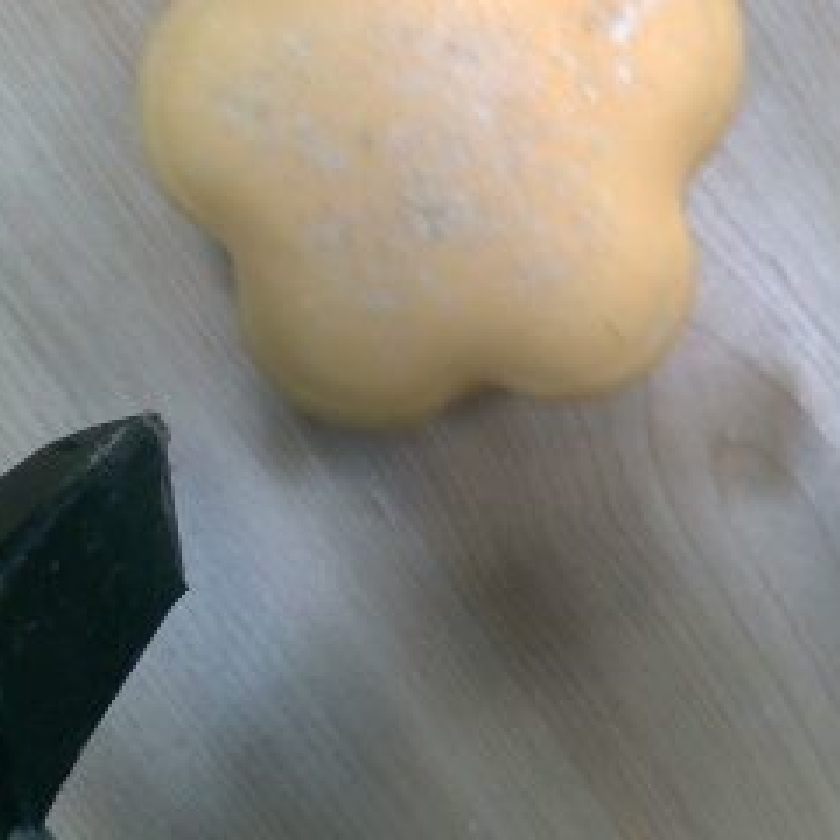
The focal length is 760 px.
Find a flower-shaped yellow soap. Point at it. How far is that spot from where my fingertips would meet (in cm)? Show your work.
Where the fingertips would meet: pixel (552, 463), depth ≈ 11.2 cm
Flower-shaped yellow soap: pixel (442, 194), depth ≈ 7.4 cm
Ahead = object depth - fingertip depth = 7.4 - 11.2 = -3.8 cm
Right of the fingertips ≈ -1.4 cm
Down from the fingertips ≈ -2.8 cm
Straight-line distance = sqrt(ahead^2 + right^2 + down^2) = sqrt((-3.8)^2 + (-1.4)^2 + (-2.8)^2) = 4.9 cm
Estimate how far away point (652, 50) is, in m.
0.076
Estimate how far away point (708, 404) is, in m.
0.111
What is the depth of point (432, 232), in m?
0.074
